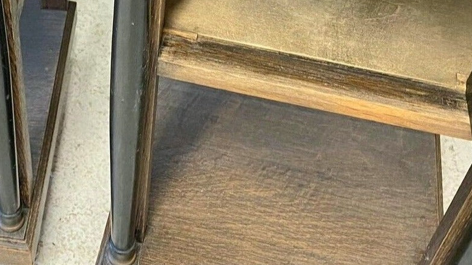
Q: What is the maximum extent of the wooden shelf edge at [316, 84]?
A: 0.327 metres.
